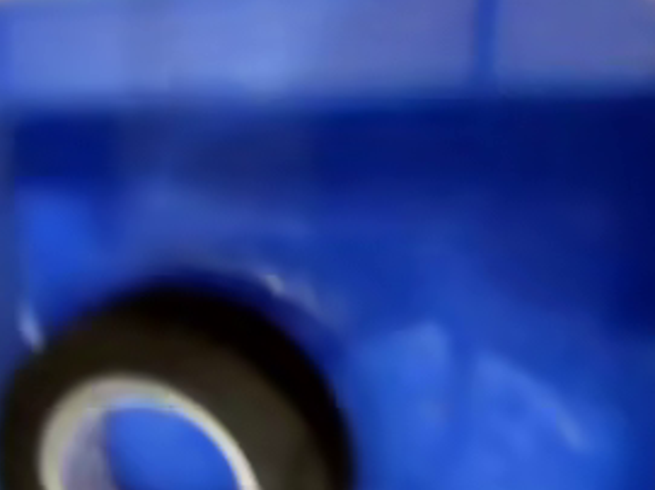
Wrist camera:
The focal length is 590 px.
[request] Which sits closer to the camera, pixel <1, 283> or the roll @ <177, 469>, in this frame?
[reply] Pixel <1, 283> is nearer.
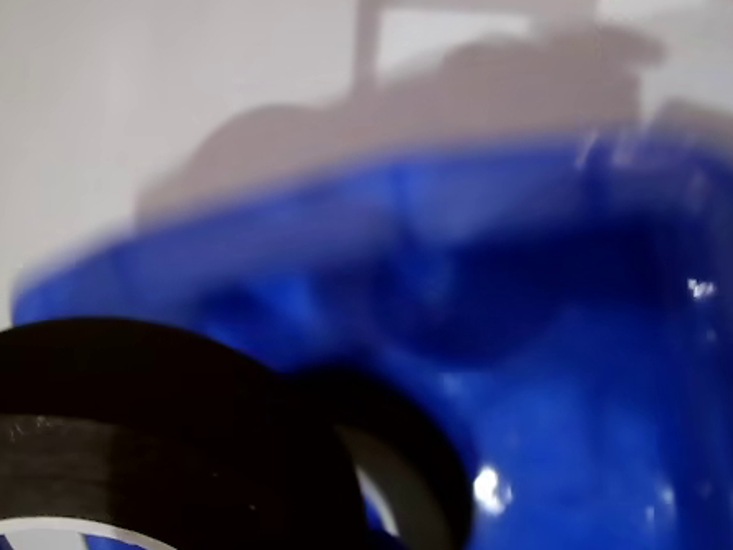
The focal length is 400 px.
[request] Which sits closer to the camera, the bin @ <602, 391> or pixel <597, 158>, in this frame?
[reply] Pixel <597, 158> is nearer.
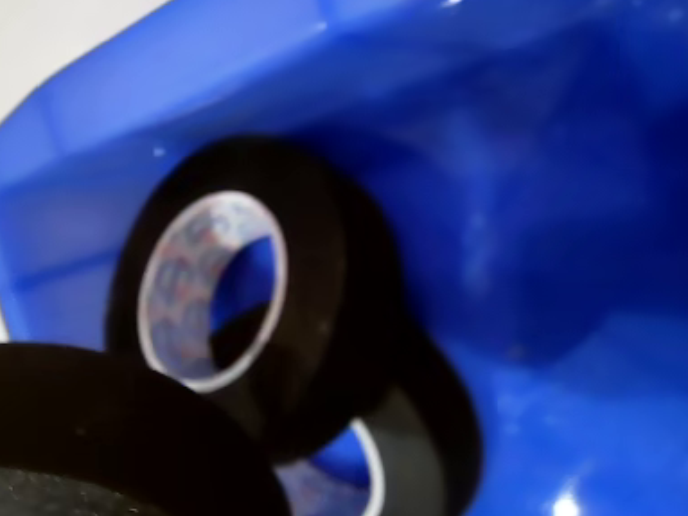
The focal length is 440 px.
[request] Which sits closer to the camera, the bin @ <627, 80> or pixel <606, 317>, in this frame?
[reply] The bin @ <627, 80> is nearer.
